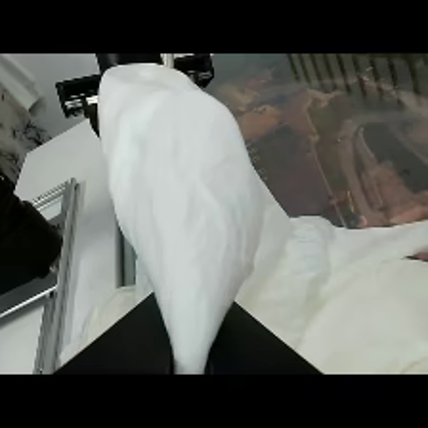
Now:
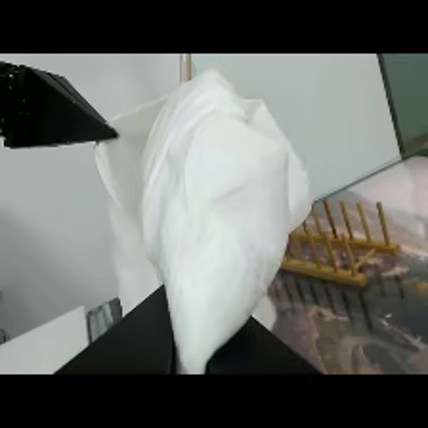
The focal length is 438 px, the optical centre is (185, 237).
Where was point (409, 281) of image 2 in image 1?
out of view
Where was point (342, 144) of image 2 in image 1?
out of view
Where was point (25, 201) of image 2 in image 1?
out of view
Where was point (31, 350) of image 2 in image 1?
[61, 157]
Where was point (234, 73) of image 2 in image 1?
out of view
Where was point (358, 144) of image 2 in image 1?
out of view
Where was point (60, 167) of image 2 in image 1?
out of view
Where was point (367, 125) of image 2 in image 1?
out of view
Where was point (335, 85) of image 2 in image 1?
out of view
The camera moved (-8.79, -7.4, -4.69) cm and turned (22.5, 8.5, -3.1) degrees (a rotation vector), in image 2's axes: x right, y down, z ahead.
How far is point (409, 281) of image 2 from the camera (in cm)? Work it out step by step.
Match in image 1: out of view, so can't triangulate
Depth ~ 75.9 cm
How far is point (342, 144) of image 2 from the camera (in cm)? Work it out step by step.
Match in image 1: out of view, so can't triangulate
Depth ~ 123.1 cm
